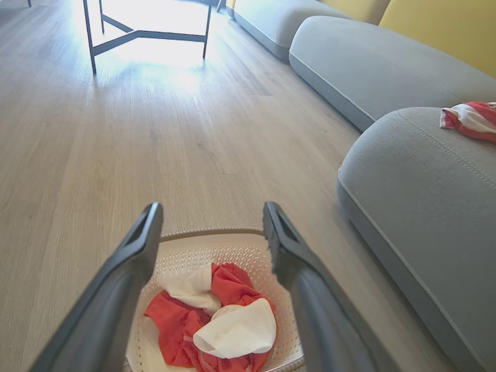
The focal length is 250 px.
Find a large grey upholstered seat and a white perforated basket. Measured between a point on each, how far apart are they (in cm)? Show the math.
Large grey upholstered seat: at (446, 200), depth ~ 45.0 cm
White perforated basket: at (191, 248), depth ~ 46.6 cm
Gap across the image ~ 47.4 cm
Depth gap = 46.6 - 45.0 = 1.6 cm
Total distance = sqrt(gap across the image**2 + depth gap**2) = sqrt(47.4**2 + 1.6**2) = 47.4 cm
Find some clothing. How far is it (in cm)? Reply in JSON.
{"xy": [180, 319], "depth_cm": 43.9}
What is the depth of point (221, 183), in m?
0.786
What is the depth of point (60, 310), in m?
0.462
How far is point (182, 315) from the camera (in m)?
0.443
